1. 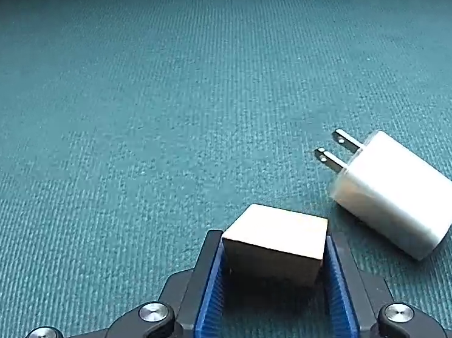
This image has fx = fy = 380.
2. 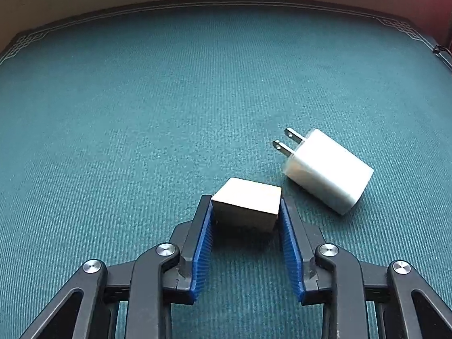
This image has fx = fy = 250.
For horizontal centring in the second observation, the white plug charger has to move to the left.
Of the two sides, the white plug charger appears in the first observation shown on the right.
